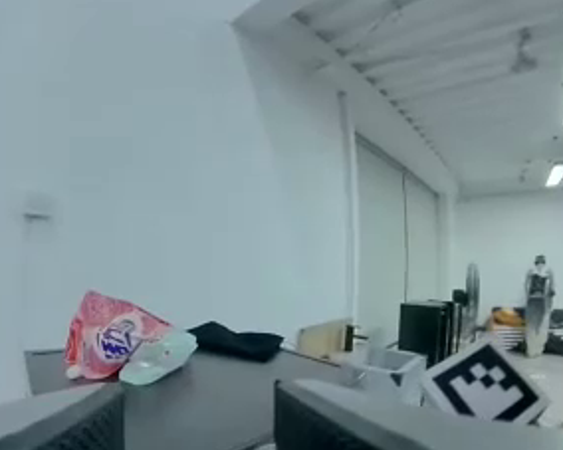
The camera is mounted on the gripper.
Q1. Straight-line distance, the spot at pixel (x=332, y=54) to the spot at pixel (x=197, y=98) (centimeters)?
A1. about 145.3 cm

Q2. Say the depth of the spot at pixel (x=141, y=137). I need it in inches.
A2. about 42.1 in

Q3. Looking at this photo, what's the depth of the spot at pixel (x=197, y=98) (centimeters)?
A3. about 130.5 cm

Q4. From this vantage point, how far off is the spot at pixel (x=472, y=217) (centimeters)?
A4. about 462.6 cm

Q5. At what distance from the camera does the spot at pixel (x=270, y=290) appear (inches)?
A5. about 61.7 in

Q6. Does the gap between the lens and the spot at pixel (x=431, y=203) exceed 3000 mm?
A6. yes

